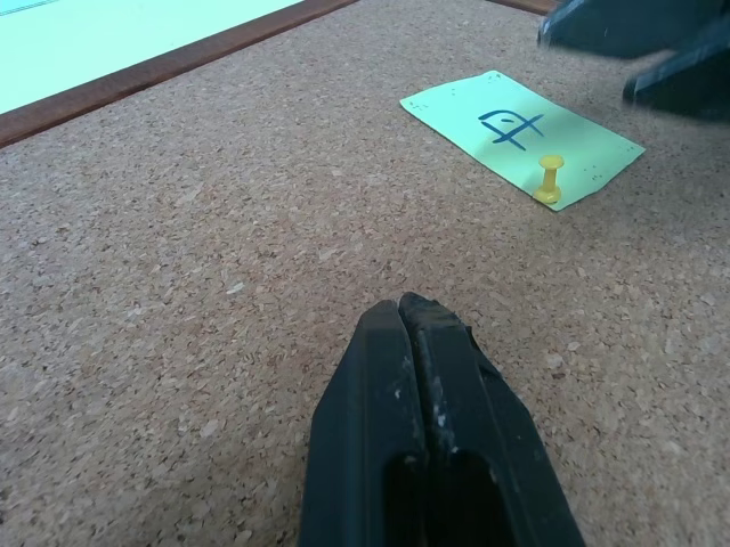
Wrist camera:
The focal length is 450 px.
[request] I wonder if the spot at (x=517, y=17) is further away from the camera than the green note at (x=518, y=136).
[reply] Yep
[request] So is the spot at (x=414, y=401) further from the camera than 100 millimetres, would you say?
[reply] Nope
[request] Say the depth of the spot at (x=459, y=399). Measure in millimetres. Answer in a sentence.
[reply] The spot at (x=459, y=399) lies at roughly 64 millimetres from the camera.
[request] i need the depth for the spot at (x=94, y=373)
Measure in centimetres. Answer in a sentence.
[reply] Along the camera's viewing axis, the spot at (x=94, y=373) is 9.7 centimetres out.
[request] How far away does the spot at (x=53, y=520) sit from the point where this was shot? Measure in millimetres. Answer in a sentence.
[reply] From where the picture was taken, the spot at (x=53, y=520) is about 78 millimetres away.
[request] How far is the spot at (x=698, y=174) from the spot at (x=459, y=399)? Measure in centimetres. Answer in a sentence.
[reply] The spot at (x=698, y=174) and the spot at (x=459, y=399) sit about 13.7 centimetres from each other.
